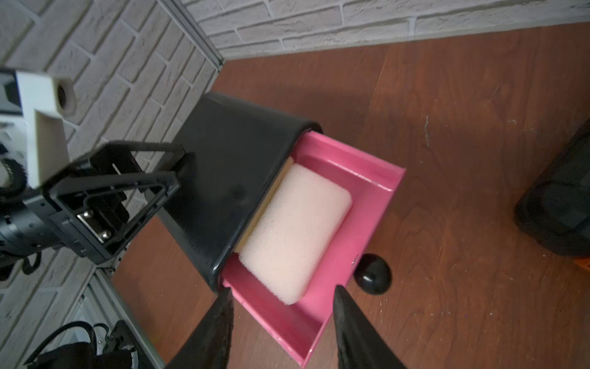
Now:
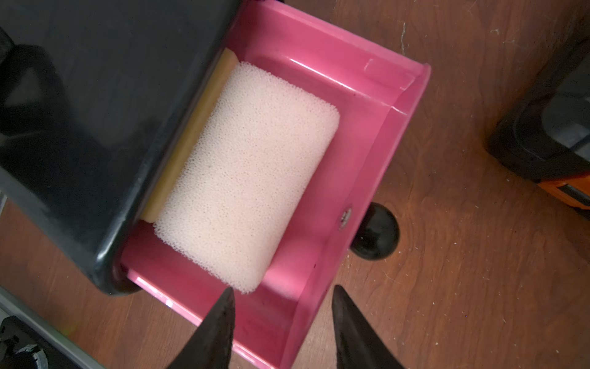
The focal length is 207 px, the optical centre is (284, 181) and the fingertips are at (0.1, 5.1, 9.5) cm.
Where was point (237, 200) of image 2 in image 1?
[286, 243]
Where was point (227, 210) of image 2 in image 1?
[280, 249]
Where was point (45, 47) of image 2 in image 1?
[196, 152]
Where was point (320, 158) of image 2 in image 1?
[339, 221]
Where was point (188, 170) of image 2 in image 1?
[260, 223]
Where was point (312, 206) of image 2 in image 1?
[334, 253]
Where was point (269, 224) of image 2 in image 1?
[304, 261]
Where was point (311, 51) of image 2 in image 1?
[337, 156]
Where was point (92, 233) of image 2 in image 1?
[211, 254]
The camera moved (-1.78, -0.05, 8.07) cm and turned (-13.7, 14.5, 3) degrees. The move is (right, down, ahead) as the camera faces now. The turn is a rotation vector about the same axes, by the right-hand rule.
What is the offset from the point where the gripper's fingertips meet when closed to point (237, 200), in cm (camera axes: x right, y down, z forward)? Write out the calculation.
Match in image 1: (286, 243)
Lens distortion: small
Corrected for the turn = (286, 243) rotated by (13.7, -14.5, -3) degrees = (235, 194)
Shift in y = 194 - 200 = -6 px, too small to triangulate
Depth ≈ 12.5 cm
Right of the camera = (x - centre x) * depth / focal length = (237 - 284) * 12.5 / 207 = -2.8 cm
Down from the camera = (y - centre y) * depth / focal length = (200 - 181) * 12.5 / 207 = 1.1 cm
From the fingertips = (right, down, depth) - fingertips = (-2.8, 1.1, 12.5) - (0.1, 5.1, 9.5) = (-2.9, -4.0, 3.0) cm
Would the fingertips close on that exact spot? no
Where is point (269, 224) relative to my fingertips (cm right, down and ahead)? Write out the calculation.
Match in image 1: (304, 261)
Lens distortion: small, but non-square pixels can throw off triangulation
Depth ≈ 12.9 cm
Right of the camera ≈ -0.9 cm
Down from the camera ≈ 2.5 cm
From the fingertips = (right, down, depth) - fingertips = (-0.9, 2.5, 12.9) - (0.1, 5.1, 9.5) = (-1.0, -2.6, 3.4) cm
Would the fingertips close on that exact spot? no
